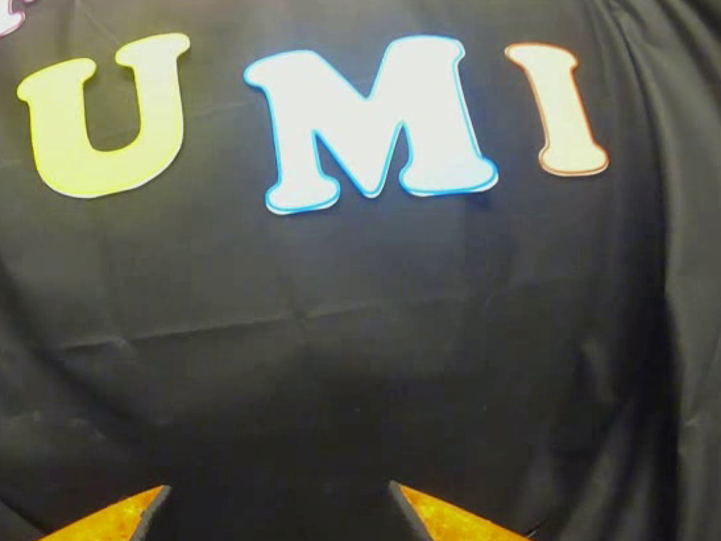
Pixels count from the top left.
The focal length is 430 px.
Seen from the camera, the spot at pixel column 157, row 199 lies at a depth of 64 cm.
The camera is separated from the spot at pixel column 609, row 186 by 74 cm.
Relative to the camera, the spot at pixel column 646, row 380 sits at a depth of 71 cm.
